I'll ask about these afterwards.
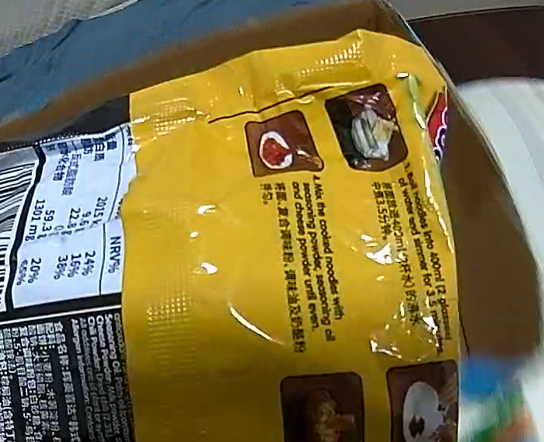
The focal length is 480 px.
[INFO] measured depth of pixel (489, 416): 217 millimetres
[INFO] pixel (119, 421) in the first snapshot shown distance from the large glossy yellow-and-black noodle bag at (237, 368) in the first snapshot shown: 21 millimetres
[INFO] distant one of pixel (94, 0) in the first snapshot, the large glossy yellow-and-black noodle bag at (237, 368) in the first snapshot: Pixel (94, 0) in the first snapshot
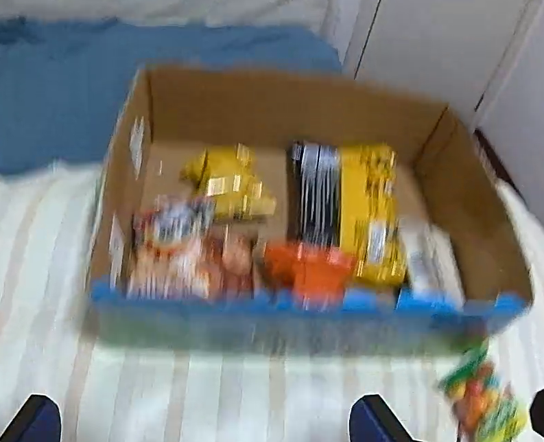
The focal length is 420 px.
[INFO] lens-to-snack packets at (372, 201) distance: 405 millimetres
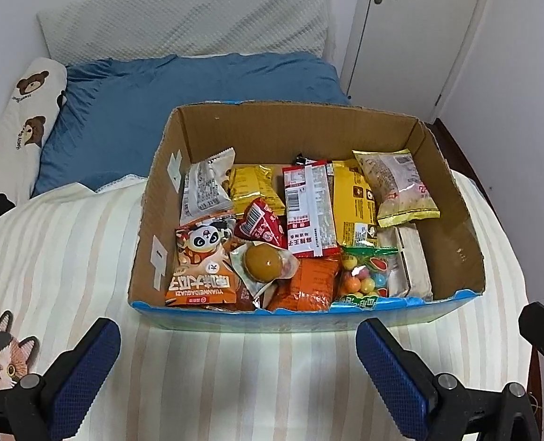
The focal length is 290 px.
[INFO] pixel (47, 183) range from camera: 788 millimetres
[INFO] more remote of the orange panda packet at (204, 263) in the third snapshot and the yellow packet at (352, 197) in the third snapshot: The yellow packet
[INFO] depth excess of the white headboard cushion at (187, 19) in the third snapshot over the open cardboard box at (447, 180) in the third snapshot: 845 millimetres
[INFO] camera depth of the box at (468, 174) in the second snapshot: 401 millimetres
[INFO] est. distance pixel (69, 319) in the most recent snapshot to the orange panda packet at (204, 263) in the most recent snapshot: 187 millimetres
